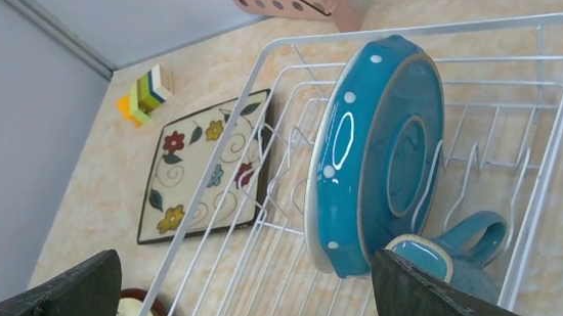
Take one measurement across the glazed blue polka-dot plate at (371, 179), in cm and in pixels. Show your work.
Actual span ≈ 17.6 cm
Edges: (352, 275), (400, 37)
Apparent span = √((400 - 352)² + (275 - 37)²) = 243 px
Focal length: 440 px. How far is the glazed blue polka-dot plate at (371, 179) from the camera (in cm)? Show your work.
Depth = focal length · actual span / apparent span = 440 · 17.6 / 243 = 31.9 cm
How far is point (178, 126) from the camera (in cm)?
71.4
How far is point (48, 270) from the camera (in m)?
0.778
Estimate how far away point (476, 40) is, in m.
0.488
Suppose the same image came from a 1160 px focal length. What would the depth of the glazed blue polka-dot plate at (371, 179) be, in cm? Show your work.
Depth = focal length · actual span / apparent span = 1160 · 17.6 / 243 = 84.0 cm
